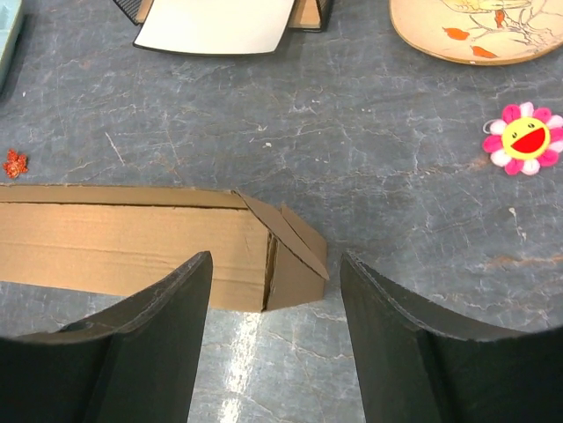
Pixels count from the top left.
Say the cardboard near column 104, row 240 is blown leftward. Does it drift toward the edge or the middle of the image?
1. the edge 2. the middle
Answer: 1
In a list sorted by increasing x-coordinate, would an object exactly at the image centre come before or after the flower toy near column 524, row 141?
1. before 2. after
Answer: 1
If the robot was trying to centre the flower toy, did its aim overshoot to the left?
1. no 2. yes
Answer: 2
